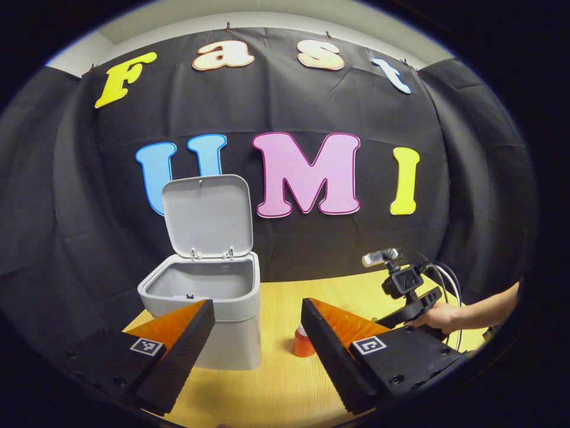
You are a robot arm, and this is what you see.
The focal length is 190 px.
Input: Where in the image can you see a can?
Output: [302, 342]
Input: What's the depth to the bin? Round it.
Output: Close to 9 inches.
